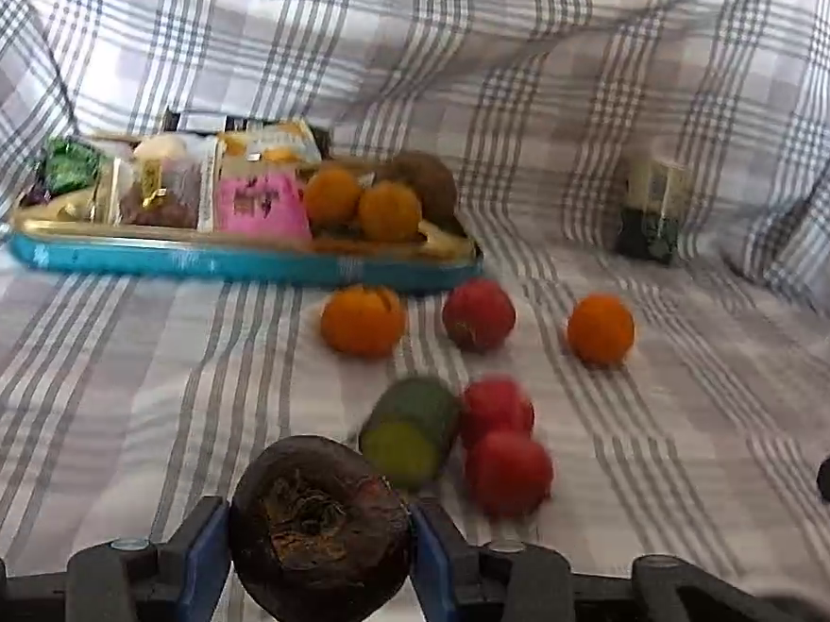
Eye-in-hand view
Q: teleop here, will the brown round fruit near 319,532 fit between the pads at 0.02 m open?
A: No.
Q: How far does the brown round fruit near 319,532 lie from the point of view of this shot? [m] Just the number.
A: 0.137
